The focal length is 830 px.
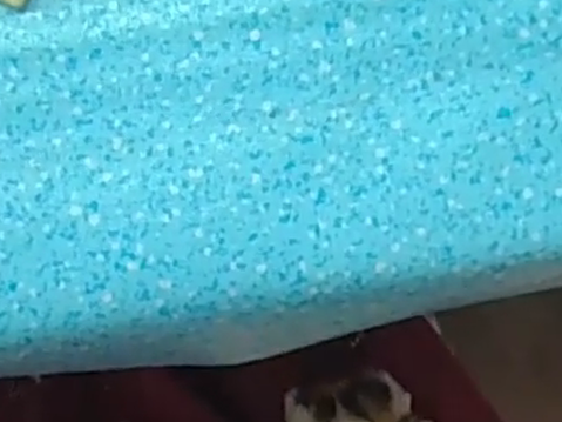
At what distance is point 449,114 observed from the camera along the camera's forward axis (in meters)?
0.196

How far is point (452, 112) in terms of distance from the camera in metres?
0.196

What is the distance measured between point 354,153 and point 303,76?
2.2cm

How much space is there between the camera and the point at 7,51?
192 millimetres

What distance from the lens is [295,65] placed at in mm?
196

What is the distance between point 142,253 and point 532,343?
2.570ft

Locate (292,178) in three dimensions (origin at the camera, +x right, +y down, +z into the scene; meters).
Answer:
(0.003, -0.008, 0.194)

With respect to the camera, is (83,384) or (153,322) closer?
(153,322)

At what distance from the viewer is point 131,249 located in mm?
191

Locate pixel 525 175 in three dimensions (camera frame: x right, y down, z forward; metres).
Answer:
(0.057, -0.008, 0.196)

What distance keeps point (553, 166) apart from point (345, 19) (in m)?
0.059

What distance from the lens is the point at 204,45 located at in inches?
7.66

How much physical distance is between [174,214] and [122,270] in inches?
0.68

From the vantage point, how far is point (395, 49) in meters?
0.197

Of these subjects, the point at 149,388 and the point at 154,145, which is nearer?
the point at 154,145

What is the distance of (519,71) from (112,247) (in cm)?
10.4

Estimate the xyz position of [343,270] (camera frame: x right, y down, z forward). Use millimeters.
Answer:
(14, 14, 195)

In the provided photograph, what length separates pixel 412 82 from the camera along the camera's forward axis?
0.196 meters

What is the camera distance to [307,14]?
0.196m

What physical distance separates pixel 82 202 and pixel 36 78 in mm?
32

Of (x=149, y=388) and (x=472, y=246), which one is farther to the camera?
(x=149, y=388)
